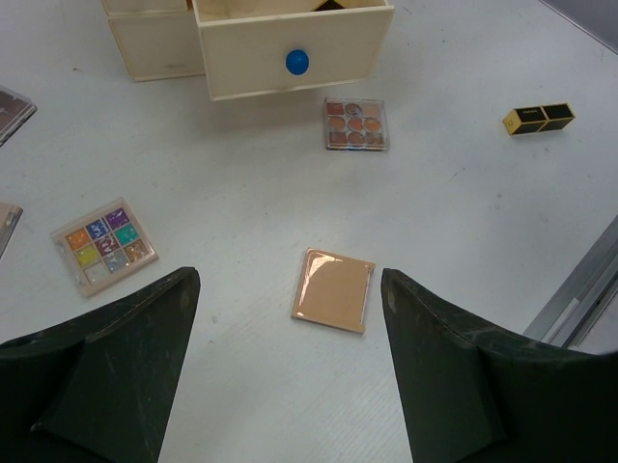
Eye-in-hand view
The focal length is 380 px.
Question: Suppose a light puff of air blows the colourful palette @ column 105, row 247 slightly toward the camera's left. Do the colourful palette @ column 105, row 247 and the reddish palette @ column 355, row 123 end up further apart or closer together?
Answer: further apart

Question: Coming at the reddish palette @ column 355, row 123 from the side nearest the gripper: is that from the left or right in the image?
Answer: left

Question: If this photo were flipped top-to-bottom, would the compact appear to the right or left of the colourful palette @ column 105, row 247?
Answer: right

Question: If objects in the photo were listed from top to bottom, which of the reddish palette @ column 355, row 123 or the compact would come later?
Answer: the compact

